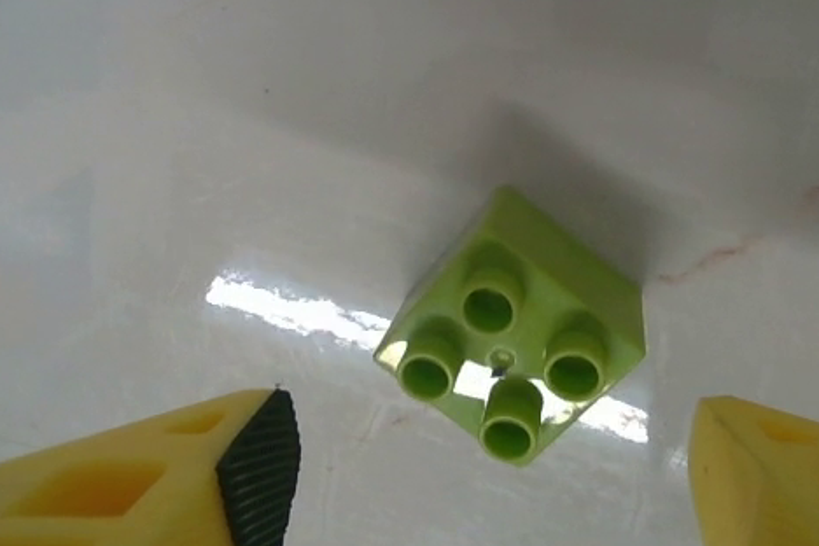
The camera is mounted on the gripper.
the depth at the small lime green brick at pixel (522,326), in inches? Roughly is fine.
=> 4 in
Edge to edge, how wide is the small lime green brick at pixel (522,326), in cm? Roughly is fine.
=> 3 cm
